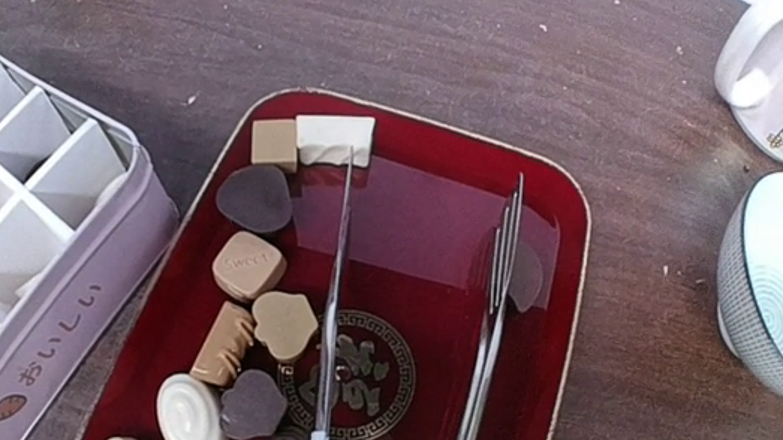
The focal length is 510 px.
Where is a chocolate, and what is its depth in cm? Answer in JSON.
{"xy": [249, 265], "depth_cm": 20.9}
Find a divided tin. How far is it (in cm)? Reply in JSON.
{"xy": [2, 231], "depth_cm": 18.1}
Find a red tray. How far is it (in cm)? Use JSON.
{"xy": [436, 231], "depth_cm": 22.6}
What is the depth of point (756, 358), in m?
0.15
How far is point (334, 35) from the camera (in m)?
0.28
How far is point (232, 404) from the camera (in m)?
0.18
